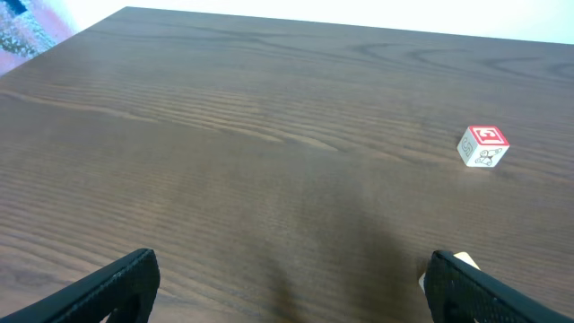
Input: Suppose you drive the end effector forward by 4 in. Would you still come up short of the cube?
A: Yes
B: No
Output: A
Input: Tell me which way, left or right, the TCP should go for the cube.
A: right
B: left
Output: A
